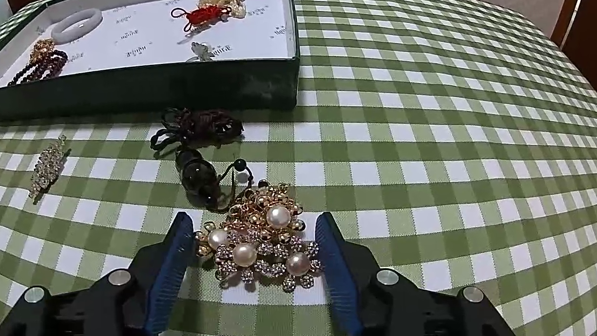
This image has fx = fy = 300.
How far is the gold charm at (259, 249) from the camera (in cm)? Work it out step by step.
True size ≈ 4.4 cm
Opposite edges: (216, 277), (303, 222)
Size in the image = √((303 − 216)² + (277 − 222)²) = 103 px
Distance = focal length × true size ÷ size in the image = 300 × 4.4 ÷ 103 = 12.8 cm
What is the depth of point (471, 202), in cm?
12.9
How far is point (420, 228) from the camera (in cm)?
12.4
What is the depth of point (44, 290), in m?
0.061
